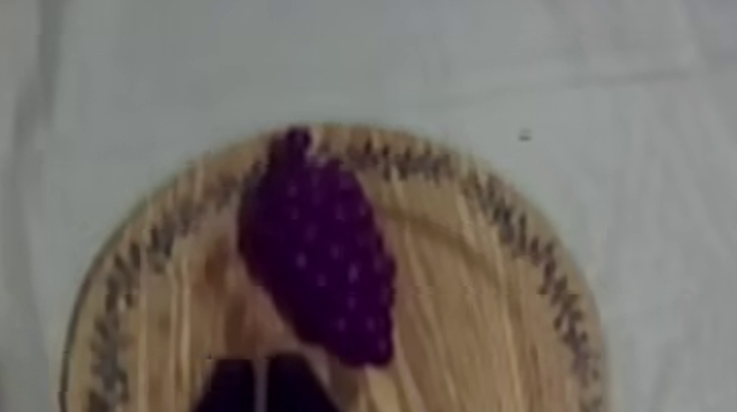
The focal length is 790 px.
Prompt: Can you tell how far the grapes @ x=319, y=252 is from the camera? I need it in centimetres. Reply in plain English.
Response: Relative to the camera, the grapes @ x=319, y=252 sits at a depth of 45.8 centimetres.

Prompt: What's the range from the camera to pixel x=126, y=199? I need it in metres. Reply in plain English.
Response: Pixel x=126, y=199 is at a depth of 0.471 metres.

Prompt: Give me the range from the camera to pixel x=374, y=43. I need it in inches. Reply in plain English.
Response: In camera coordinates, pixel x=374, y=43 has a depth of 22.3 inches.

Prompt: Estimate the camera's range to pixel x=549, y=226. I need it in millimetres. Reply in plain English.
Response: From where the picture was taken, pixel x=549, y=226 is about 530 millimetres away.

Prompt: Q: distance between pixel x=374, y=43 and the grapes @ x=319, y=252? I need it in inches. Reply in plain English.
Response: The Euclidean distance from pixel x=374, y=43 to the grapes @ x=319, y=252 measures 7.2 inches.

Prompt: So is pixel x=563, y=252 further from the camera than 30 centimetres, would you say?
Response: yep

